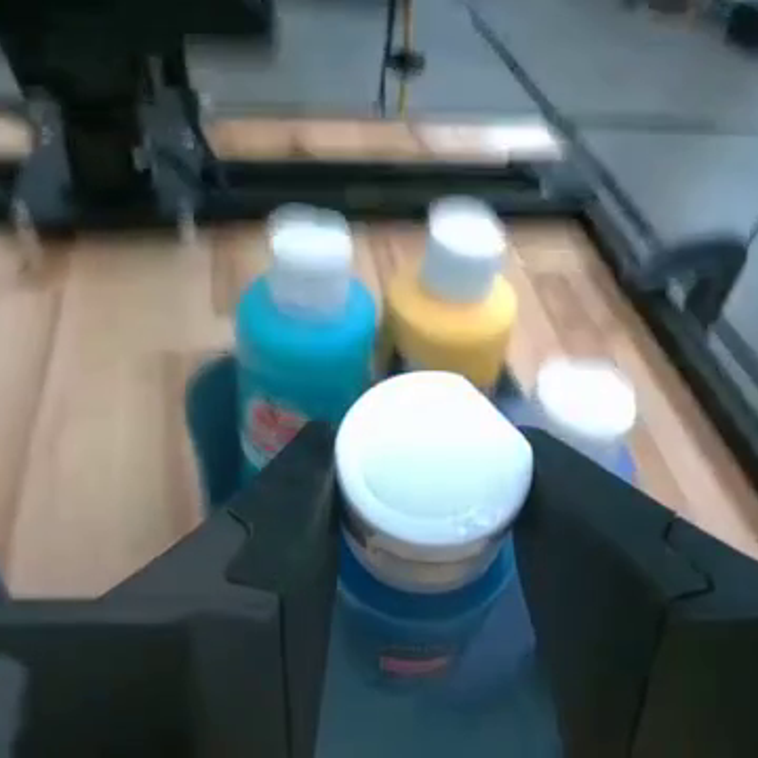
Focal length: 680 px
Would the white cap seen at (x=432, y=451) take up less of the picture if it were relocated to the yellow bottle seen at (x=451, y=306)'s position?
a: no b: yes
b: yes

If you ran a tape measure from the lens to each object, which of the white cap seen at (x=432, y=451) or the yellow bottle seen at (x=451, y=306) would give the smaller reading?
a: the yellow bottle b: the white cap
b: the white cap

